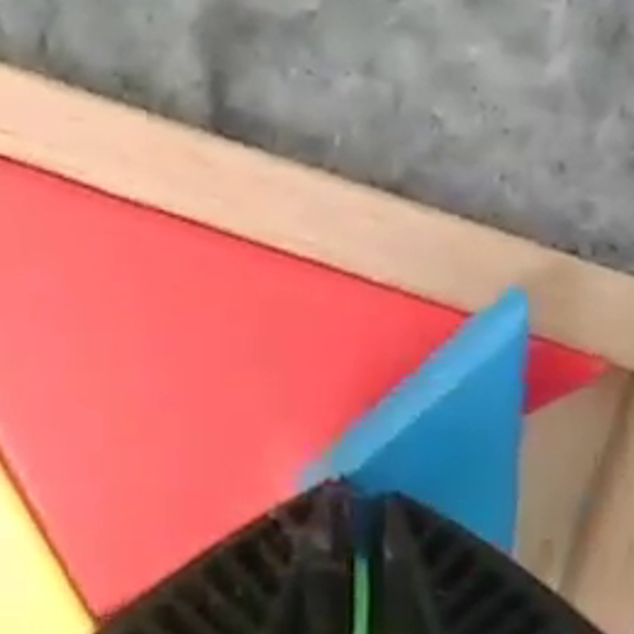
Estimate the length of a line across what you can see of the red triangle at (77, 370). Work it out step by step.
Physical size ≈ 3.8 cm
Edges: (32, 508), (134, 203)
Size in the image = √((134 - 32)² + (508 - 203)²) = 322 px
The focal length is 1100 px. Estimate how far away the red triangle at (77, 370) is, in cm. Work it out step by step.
Depth = focal length · physical size / size in the image = 1100 · 3.8 / 322 = 13.0 cm
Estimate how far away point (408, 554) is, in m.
0.113
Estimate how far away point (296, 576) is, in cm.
11.0
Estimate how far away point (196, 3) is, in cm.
13.1
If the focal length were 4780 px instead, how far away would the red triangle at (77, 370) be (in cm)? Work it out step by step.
Depth = focal length · physical size / size in the image = 4780 · 3.8 / 322 = 56.4 cm
